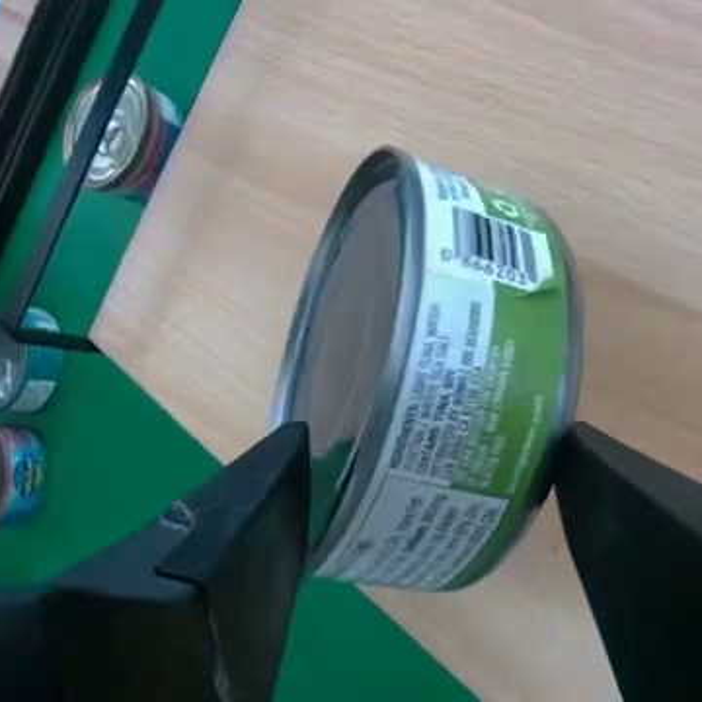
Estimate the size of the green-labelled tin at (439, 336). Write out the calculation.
Actual size ≈ 7.2 cm
Edges: (377, 586), (478, 183)
Size in pixels = sqrt((478 - 377)^2 + (586 - 183)^2) = 415 px
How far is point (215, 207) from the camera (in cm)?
22.1
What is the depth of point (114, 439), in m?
0.45
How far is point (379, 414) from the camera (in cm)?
9.3
